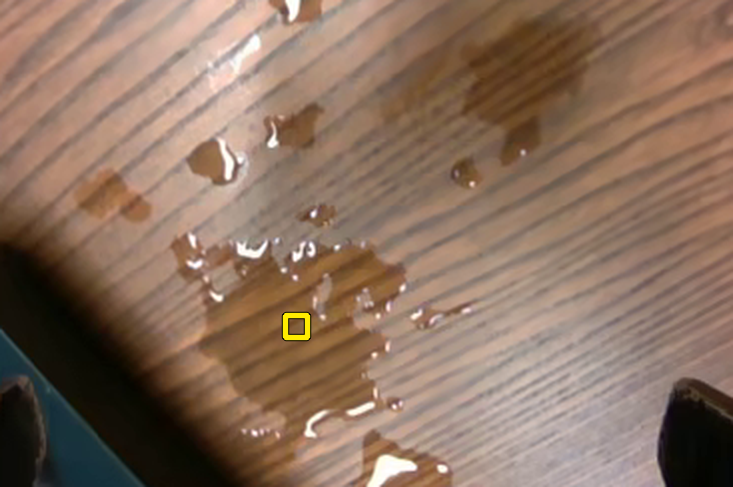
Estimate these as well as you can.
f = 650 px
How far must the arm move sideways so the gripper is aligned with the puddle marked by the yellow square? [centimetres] left 2.0 cm
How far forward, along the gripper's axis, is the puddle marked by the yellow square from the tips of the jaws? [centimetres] 12.4 cm
